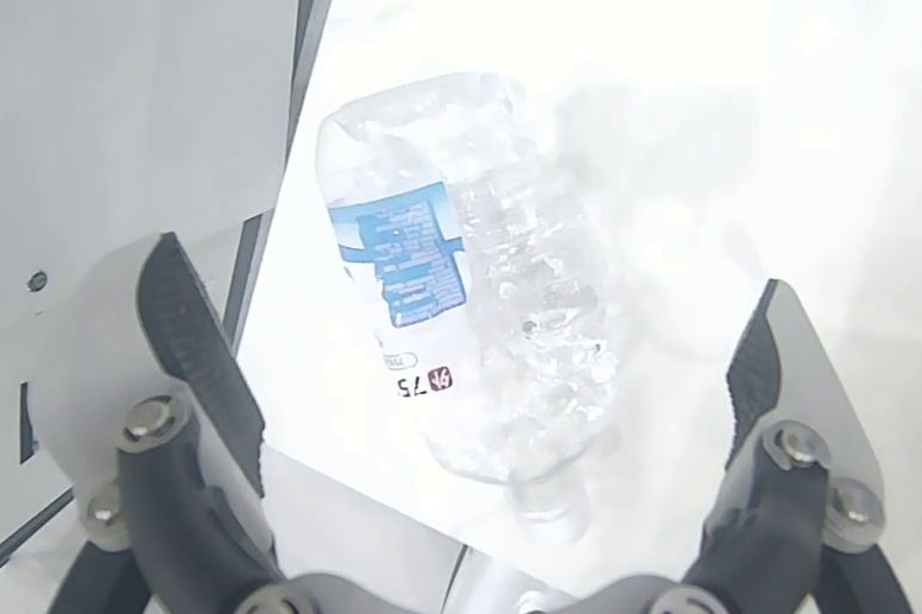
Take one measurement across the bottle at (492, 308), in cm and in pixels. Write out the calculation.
Physical size: about 8.8 cm
Edges: (382, 352), (605, 265)
Apparent size = sqrt((605 - 382)^2 + (352 - 265)^2) = 239 px
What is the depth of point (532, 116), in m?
0.216
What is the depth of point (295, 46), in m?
0.817
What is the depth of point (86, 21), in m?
0.470
